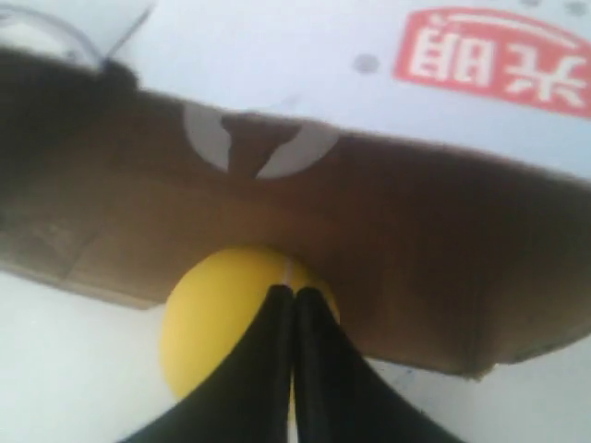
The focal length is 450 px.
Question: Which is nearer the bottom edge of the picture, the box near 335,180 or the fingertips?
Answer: The fingertips are nearer the bottom of the picture than the box near 335,180.

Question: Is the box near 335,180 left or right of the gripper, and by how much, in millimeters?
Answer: The sideways correction needed to align the end effector with the box near 335,180 is 19 millimeters to the right.

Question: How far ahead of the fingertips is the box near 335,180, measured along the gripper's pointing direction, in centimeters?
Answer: The box near 335,180 lies ahead of the gripper tips, along the gripper axis, by 8.4 centimeters.

